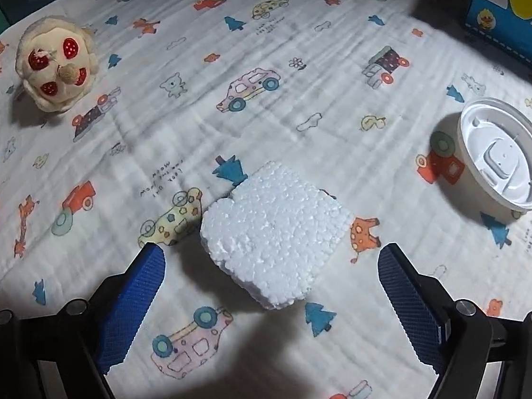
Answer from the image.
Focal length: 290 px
The breadth of the white styrofoam block is about six centimetres.
The lid appears at a camera distance of seventeen centimetres.
Checking the white styrofoam block against the plush toy at x=56, y=62, the one with less depth is the white styrofoam block.
